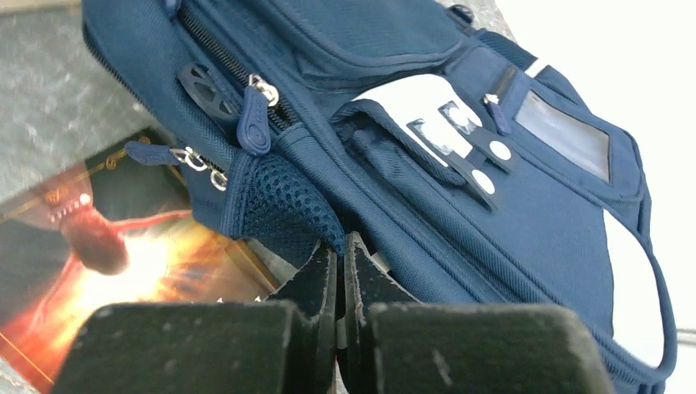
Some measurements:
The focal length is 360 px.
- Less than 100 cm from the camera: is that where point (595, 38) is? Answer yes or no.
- Yes
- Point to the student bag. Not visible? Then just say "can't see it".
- (525, 189)
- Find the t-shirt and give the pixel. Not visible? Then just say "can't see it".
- can't see it
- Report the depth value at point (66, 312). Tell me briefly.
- About 21.6 cm from the camera.
